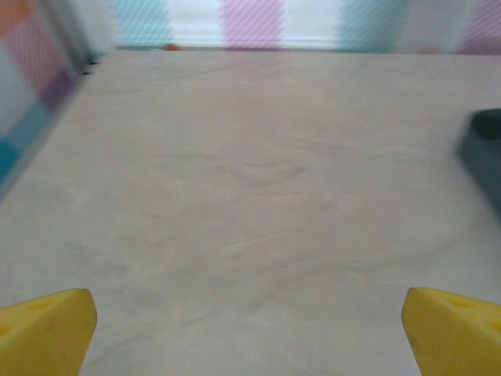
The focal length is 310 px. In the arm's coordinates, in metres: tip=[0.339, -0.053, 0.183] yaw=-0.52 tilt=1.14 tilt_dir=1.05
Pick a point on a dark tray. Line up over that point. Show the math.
Dark tray: at (479, 150)
Going straight down, the gripper lands: below the picture
Error right in the picture ≈ 0.227 m
Error up in the picture ≈ 0.183 m
Picture right, in the arm's axes = (cos(yaw), sin(yaw)) = (cos(-0.52), sin(-0.52)) = (0.868, -0.497)
Picture up, in the arm's axes = (-sin(yaw), cos(yaw)) = (0.497, 0.868)
Move = error right · picture right + error up · picture up = 0.227 · (0.868, -0.497) + 0.183 · (0.497, 0.868) = (0.288, 0.046) m
New position = tip + move = (0.339, -0.053) + (0.288, 0.046) = (0.627, -0.007) m
Distance to move = √(0.288² + 0.046²) = 0.292 m
Lined up to begin with (within 0.02 m)? 0.292 ≥ 0.02, so no
